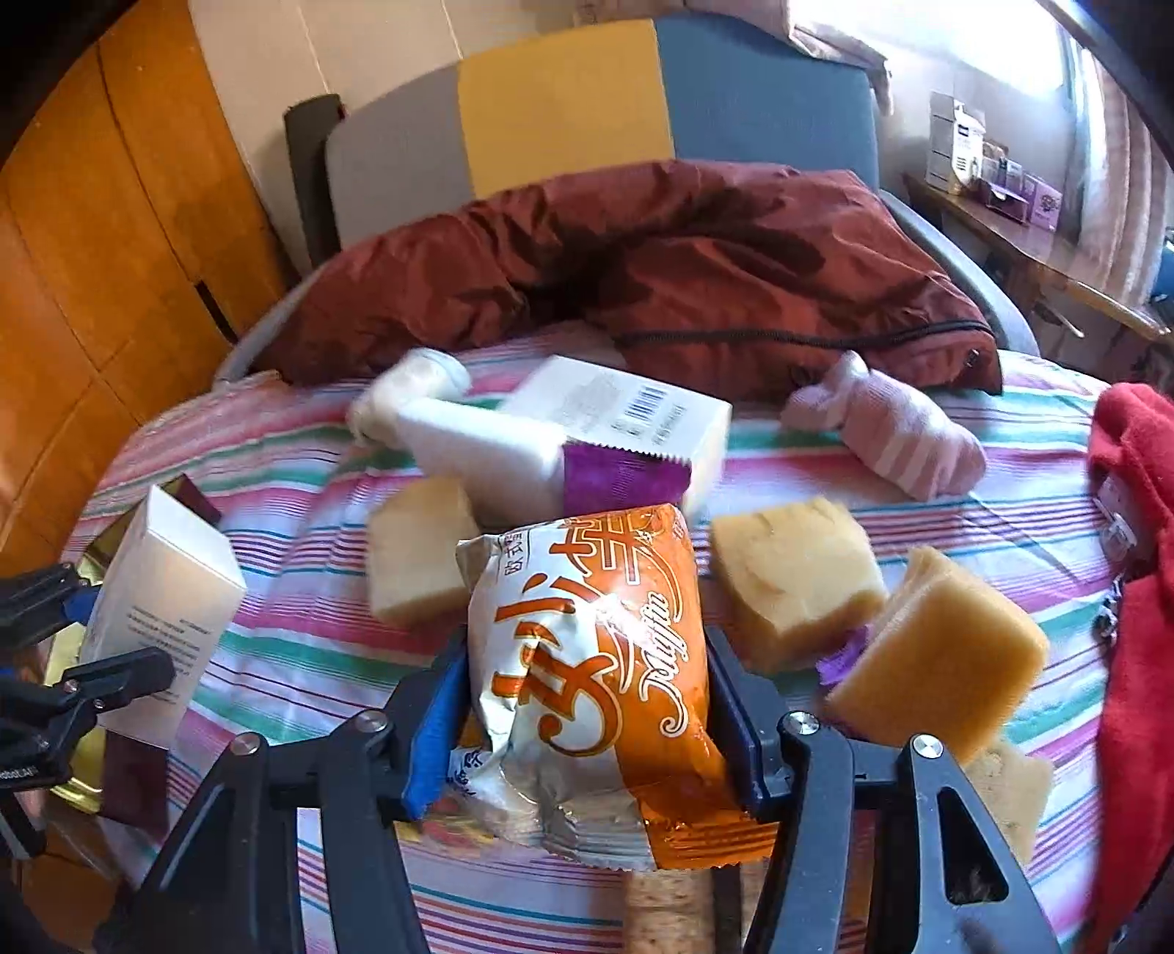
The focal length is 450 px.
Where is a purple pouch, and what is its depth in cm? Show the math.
Position in the image: (601, 478)
Opposite edges: (563, 479), (690, 479)
Size in pixels = 690 - 563 = 127 px
Physical size ≈ 4.7 cm
Distance = focal length * physical size / size in pixels = 450 * 4.7 / 127 = 16.7 cm
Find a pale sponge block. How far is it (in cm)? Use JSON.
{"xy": [797, 571], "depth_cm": 15.4}
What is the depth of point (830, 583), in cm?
14.8
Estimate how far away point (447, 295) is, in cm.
28.3
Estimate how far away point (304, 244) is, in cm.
103.6
